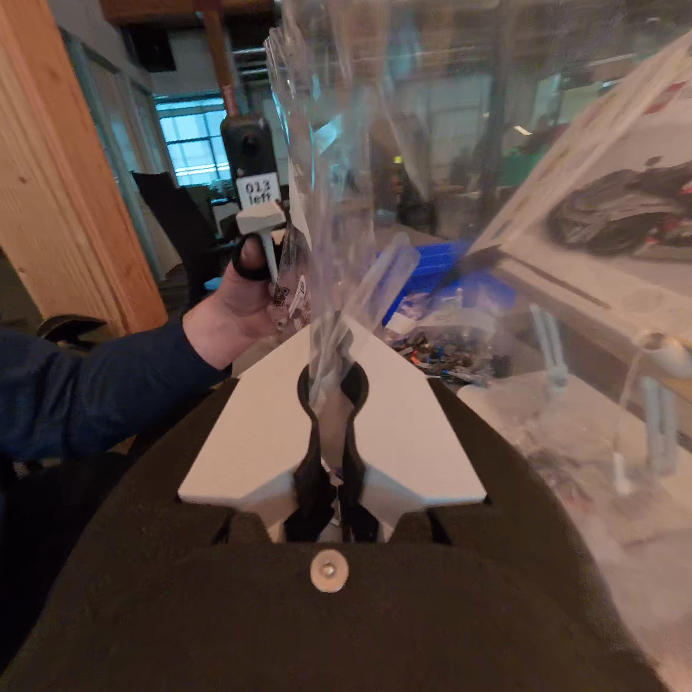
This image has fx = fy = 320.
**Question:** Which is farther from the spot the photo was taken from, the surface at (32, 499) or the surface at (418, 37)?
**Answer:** surface at (418, 37)

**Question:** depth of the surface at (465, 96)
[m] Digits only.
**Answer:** 1.577

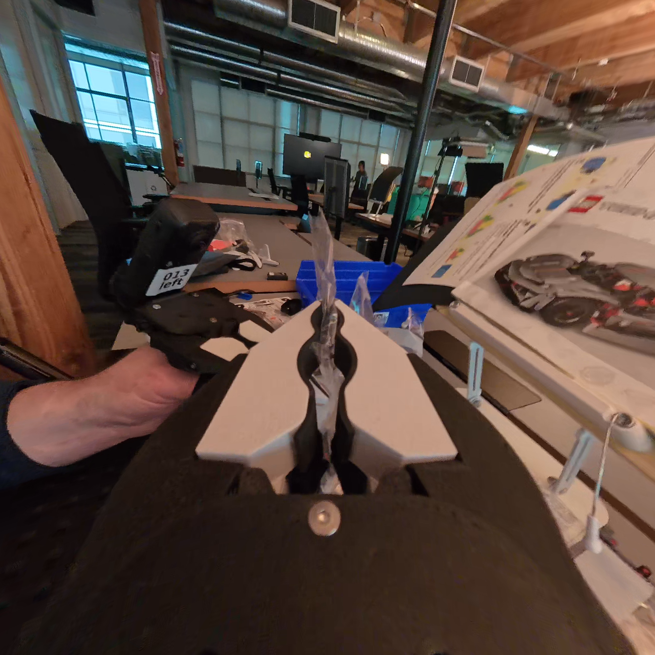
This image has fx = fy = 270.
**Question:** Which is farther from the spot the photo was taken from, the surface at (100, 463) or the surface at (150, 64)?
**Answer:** surface at (150, 64)

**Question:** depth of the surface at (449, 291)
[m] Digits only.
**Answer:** 0.394

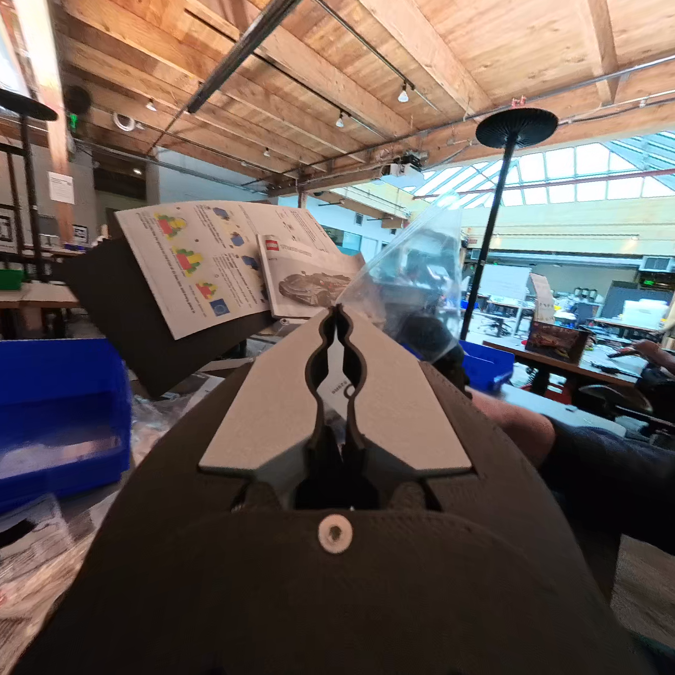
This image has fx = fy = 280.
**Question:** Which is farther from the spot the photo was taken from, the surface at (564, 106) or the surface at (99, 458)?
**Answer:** surface at (564, 106)

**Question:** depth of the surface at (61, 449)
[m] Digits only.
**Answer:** 0.376

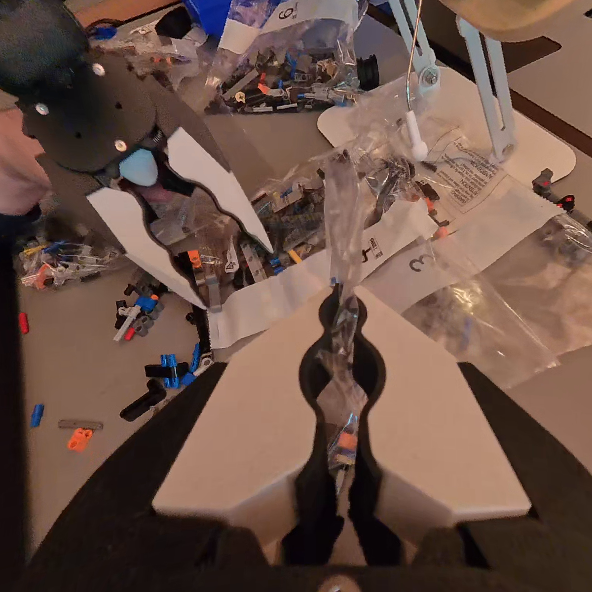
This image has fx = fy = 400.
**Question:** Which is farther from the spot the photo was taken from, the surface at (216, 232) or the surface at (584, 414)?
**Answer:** surface at (216, 232)

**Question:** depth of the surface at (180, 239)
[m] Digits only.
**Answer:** 0.385

